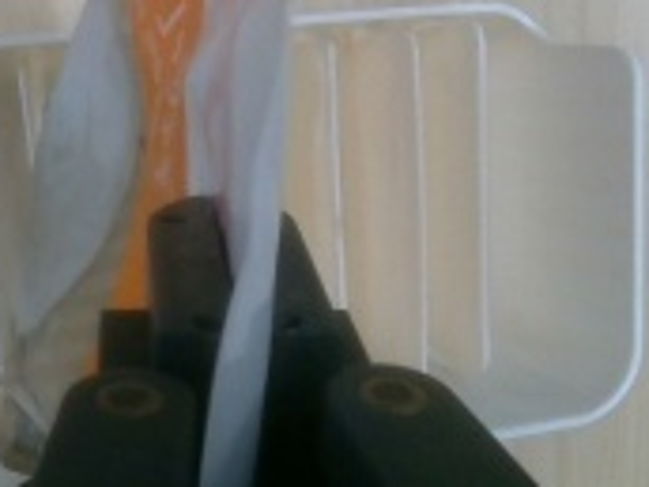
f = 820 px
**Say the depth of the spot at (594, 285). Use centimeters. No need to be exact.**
32 cm

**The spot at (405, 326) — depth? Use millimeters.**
356 mm

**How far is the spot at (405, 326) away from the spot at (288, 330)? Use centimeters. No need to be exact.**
27 cm

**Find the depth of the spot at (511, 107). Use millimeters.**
328 mm

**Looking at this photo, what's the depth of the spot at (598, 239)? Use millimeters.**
311 mm

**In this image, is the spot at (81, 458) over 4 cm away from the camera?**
yes

